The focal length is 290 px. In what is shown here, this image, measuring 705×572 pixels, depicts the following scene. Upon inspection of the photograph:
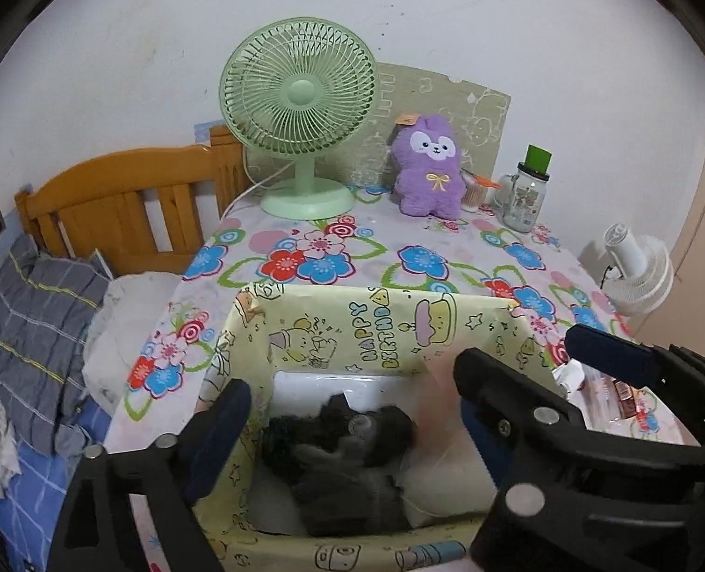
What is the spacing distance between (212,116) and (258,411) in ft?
1.930

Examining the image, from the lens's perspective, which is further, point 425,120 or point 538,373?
point 425,120

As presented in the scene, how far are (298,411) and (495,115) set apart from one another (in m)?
0.670

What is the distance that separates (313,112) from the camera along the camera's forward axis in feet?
1.052

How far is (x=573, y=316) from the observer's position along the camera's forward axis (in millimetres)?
332

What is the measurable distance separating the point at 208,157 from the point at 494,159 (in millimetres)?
634

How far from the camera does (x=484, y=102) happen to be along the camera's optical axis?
48.4 centimetres

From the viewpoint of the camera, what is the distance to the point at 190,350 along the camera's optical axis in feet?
0.796

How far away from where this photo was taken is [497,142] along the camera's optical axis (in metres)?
0.541

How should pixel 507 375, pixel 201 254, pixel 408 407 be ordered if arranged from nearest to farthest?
1. pixel 507 375
2. pixel 408 407
3. pixel 201 254

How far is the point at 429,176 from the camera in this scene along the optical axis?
1.563 ft

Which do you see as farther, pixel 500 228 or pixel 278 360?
pixel 500 228

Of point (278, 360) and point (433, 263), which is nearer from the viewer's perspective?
point (278, 360)

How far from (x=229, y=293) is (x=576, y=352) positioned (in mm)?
327

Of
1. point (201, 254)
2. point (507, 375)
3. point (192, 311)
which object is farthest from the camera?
point (201, 254)

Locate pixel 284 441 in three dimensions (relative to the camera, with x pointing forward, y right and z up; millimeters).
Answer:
(156, -42, -96)

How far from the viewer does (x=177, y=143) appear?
0.500 metres

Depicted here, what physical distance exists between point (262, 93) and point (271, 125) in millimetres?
48

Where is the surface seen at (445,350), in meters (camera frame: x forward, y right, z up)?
(0.208, 0.071, -0.049)

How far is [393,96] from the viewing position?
490mm

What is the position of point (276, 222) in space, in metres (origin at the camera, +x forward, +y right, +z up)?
(0.447, -0.122, 0.103)

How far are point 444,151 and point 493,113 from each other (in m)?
0.195

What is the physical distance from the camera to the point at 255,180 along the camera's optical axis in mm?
586
